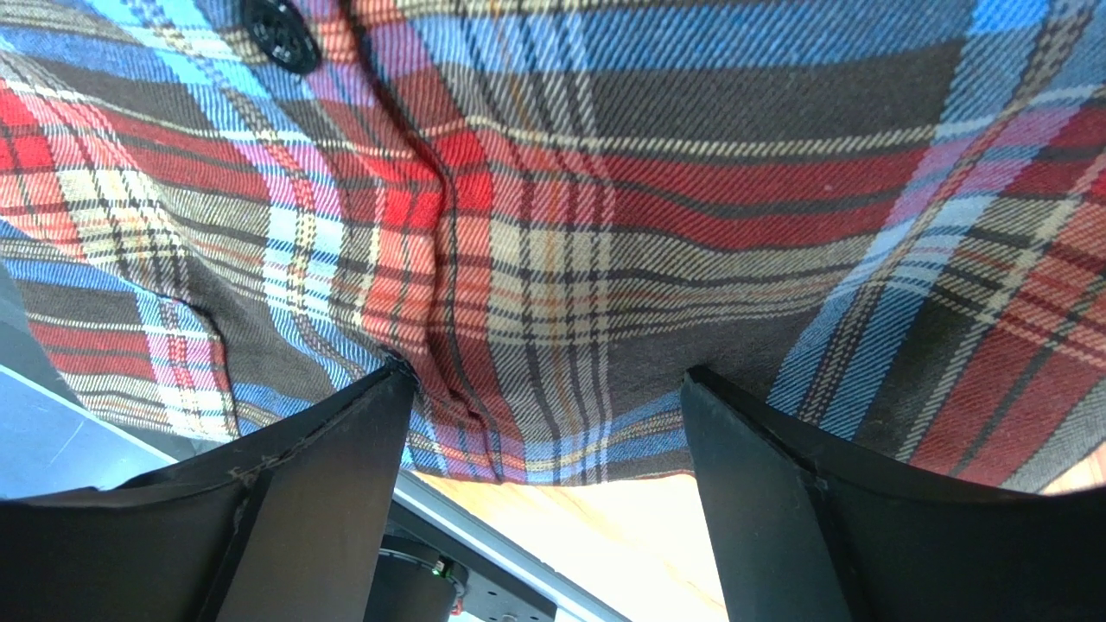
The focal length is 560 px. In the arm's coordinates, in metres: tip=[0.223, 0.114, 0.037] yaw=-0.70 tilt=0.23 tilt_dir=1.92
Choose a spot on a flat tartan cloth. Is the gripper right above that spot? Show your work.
Flat tartan cloth: pixel (584, 194)
Going straight down, the gripper lands at: (543, 373)
Gap right in the picture ≈ 0.010 m
Gap up in the picture ≈ 0.062 m
Picture right, in the arm's axes = (cos(yaw), sin(yaw)) = (cos(-0.70), sin(-0.70)) = (0.765, -0.644)
Picture up, in the arm's axes = (-sin(yaw), cos(yaw)) = (0.644, 0.765)
Move = gap right * picture right + gap up * picture up = 0.010 * (0.765, -0.644) + 0.062 * (0.644, 0.765) = (0.048, 0.041) m
Target = tip + move = (0.223, 0.114) + (0.048, 0.041) = (0.271, 0.155) m
Length of the move = sqrt(0.048^2 + 0.041^2) = 0.063 m
Lined up (within 0.02 m)? 0.063 >= 0.02, so no
